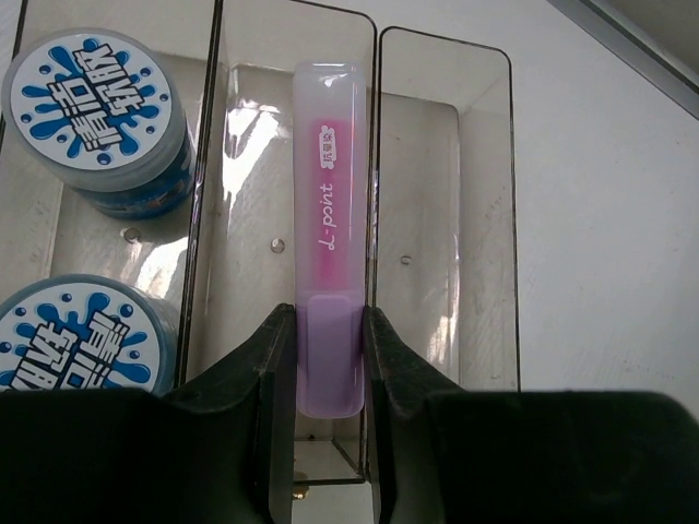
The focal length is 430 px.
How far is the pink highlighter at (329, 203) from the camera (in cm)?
13.8
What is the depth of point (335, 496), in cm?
23.8
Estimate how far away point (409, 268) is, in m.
0.27
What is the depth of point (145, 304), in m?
0.16
